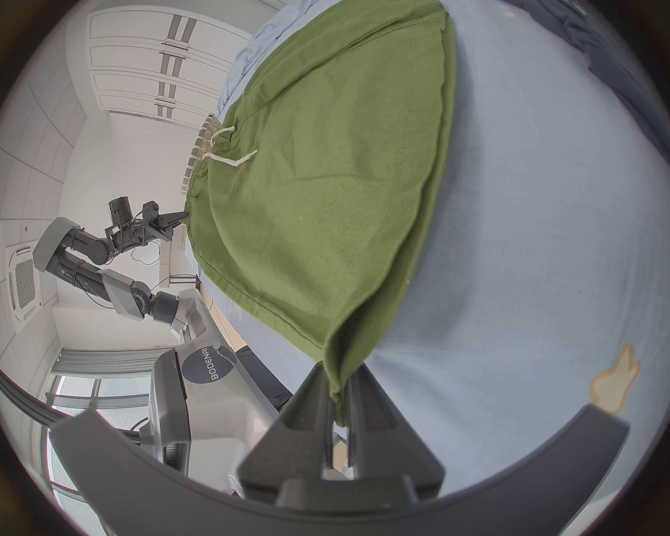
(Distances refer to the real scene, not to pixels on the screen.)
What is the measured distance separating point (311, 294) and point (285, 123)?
0.179 meters

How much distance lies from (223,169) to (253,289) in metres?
0.209

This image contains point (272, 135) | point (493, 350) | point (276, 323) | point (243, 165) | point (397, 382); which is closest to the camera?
point (493, 350)

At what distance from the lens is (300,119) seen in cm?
13.8

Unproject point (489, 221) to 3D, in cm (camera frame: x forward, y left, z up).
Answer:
(6.1, -6.6, 2.0)

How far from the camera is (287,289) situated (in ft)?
0.436

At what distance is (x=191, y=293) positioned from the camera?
0.418 metres

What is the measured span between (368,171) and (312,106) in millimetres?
103

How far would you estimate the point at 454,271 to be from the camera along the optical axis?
74 mm

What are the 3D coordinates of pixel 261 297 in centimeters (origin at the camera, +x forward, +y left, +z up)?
(15.9, 6.7, -2.7)

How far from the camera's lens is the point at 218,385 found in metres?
0.168

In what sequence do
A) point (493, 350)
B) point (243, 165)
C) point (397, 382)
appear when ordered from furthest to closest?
point (243, 165), point (397, 382), point (493, 350)

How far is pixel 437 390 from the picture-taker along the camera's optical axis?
78 mm

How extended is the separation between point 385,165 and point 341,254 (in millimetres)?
57

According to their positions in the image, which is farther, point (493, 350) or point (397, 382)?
point (397, 382)

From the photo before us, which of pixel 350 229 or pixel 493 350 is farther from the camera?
pixel 350 229

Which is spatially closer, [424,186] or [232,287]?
[424,186]

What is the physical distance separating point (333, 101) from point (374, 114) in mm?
48

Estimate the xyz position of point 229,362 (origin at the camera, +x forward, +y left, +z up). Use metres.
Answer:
(0.207, 0.141, -0.125)

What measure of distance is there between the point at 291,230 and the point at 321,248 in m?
0.037

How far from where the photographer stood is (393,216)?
0.085 meters

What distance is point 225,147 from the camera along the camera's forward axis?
0.886 feet

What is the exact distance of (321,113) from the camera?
0.120m
